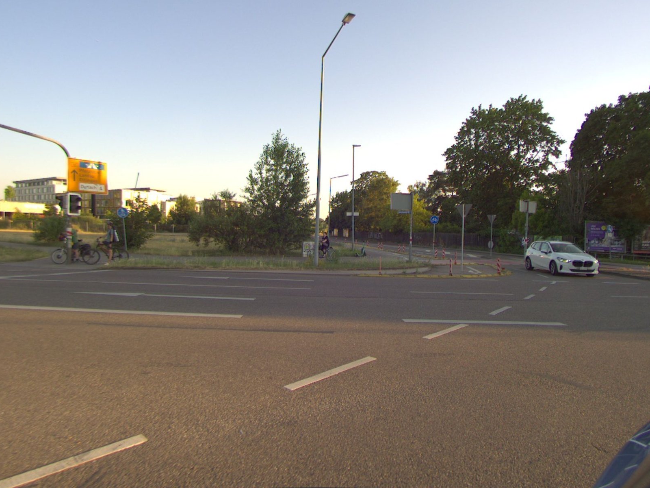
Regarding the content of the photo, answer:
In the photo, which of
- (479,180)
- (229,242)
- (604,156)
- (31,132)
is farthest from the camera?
(479,180)

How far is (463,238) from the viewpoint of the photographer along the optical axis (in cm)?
5366

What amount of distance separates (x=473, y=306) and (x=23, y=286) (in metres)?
11.4

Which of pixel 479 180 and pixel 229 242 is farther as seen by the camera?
pixel 479 180

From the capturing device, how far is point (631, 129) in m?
34.5

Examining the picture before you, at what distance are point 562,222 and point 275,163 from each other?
31931mm

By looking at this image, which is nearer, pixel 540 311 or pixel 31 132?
pixel 540 311

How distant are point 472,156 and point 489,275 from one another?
160 ft

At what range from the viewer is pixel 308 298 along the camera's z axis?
32.1 ft

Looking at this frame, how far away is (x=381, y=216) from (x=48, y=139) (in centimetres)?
6489

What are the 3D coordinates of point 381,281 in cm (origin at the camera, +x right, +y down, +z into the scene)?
(191, 122, 1371)

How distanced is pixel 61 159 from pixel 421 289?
1645cm

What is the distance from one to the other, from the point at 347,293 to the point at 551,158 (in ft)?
181

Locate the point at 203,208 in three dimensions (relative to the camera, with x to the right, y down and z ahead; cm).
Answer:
(-770, -218, 2536)

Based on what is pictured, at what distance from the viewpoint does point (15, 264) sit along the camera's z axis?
17849 mm

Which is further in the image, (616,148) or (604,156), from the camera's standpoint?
(616,148)

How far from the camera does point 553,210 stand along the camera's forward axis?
42.0 m

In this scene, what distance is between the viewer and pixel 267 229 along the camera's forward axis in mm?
25897

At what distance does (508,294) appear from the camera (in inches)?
443

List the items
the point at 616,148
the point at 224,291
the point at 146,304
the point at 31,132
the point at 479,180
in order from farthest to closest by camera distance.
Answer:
the point at 479,180, the point at 616,148, the point at 31,132, the point at 224,291, the point at 146,304

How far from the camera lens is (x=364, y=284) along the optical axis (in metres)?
12.6

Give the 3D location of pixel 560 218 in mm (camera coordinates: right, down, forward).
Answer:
(22413, -2303, 38885)

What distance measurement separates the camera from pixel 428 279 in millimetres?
15131
